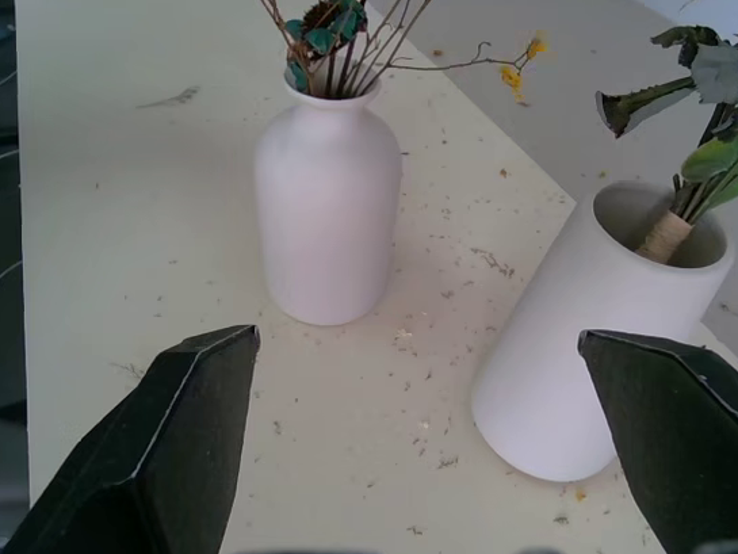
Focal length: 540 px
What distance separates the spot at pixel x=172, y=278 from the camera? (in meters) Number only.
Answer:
0.339
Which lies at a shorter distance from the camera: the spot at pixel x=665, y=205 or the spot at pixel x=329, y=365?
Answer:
spot at pixel x=665, y=205
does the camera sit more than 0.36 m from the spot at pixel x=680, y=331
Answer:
no
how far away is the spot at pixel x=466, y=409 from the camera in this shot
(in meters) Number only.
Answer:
0.296
